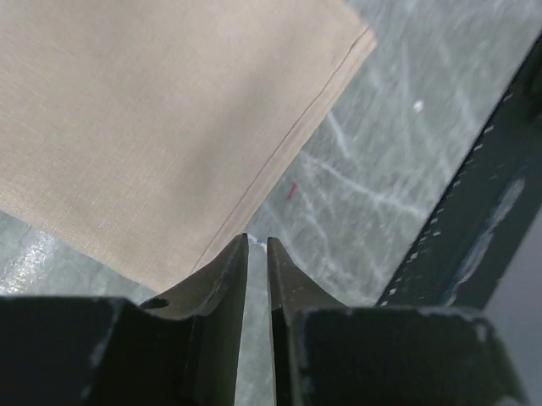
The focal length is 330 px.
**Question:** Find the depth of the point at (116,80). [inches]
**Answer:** 8.2 inches

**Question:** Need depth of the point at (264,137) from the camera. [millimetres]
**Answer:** 245 millimetres

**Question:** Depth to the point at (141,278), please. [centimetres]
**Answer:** 23.1 centimetres

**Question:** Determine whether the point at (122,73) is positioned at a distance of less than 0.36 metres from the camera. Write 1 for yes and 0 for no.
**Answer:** 1

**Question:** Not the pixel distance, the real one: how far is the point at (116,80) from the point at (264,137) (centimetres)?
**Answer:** 10.5 centimetres

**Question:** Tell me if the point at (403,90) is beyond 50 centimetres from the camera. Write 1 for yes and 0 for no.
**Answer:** 0

